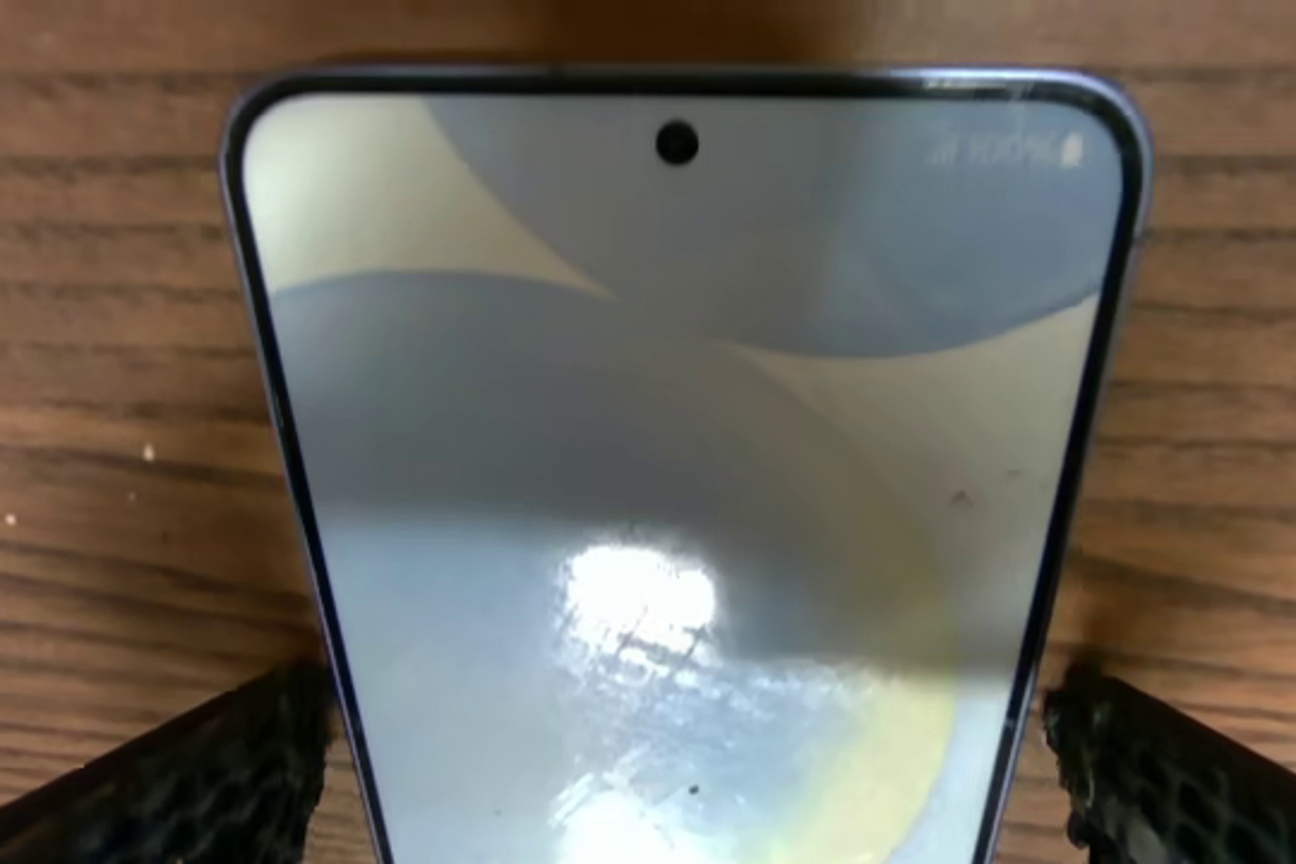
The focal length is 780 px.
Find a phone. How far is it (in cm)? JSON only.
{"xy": [685, 313], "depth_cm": 7.2}
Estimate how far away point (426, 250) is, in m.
0.07
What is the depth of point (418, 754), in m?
0.10
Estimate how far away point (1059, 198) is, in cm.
6.9
